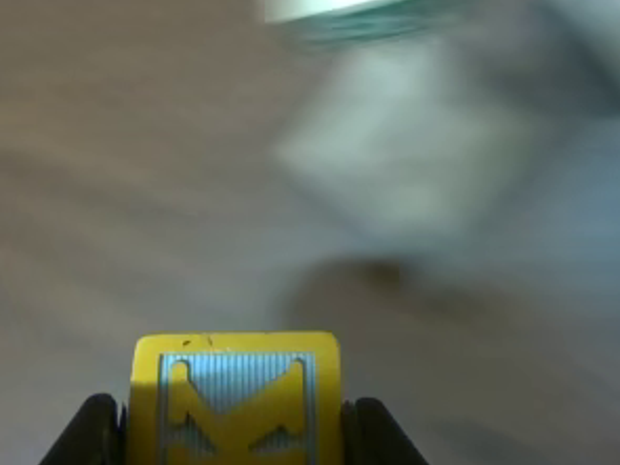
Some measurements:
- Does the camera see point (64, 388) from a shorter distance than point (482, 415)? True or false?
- False
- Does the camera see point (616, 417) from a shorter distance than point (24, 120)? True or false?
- True
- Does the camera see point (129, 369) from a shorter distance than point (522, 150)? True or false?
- False
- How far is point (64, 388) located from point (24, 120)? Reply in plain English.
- distance from point (64, 388) to point (24, 120) is roughly 7.4 cm
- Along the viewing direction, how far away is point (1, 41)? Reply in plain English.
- Point (1, 41) sits 18.4 cm from the camera.
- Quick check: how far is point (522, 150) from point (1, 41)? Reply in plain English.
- Taking depth into account, point (522, 150) and point (1, 41) are 14.3 cm apart.
